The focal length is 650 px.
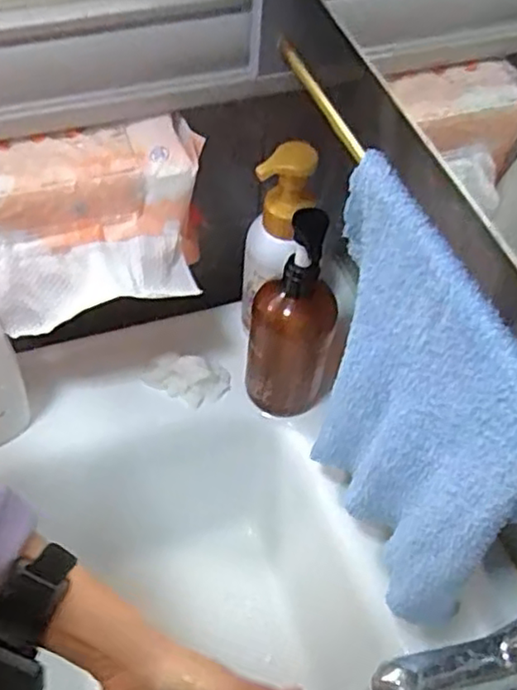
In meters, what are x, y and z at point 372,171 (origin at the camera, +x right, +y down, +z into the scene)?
(0.065, -0.097, 0.421)

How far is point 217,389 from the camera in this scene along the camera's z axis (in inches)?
26.30

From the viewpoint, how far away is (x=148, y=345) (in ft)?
2.356

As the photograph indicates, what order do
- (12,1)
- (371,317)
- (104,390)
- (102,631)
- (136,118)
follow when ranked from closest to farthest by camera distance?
(102,631) → (371,317) → (12,1) → (136,118) → (104,390)

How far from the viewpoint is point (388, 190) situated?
0.408m

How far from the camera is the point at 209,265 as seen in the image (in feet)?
2.481

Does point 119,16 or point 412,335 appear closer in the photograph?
point 412,335

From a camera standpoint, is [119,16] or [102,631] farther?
[119,16]

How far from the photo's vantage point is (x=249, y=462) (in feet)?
2.153

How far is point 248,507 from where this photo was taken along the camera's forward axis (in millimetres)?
672

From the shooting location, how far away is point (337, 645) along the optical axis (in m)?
0.603

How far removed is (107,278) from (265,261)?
0.486 feet

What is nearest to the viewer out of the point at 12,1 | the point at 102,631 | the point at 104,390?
the point at 102,631

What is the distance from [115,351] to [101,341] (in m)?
0.019

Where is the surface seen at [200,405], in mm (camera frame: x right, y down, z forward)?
(-61, 66, 658)

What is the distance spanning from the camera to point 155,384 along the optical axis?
0.661 metres

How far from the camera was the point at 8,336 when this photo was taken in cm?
55.4

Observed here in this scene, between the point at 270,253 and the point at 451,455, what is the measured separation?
0.292 metres

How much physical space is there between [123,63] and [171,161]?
77mm

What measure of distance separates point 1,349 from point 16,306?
0.129 ft

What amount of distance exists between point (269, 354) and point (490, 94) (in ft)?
0.944

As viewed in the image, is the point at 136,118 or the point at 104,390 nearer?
the point at 136,118

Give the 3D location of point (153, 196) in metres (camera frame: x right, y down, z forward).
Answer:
(-0.090, -0.116, 0.564)
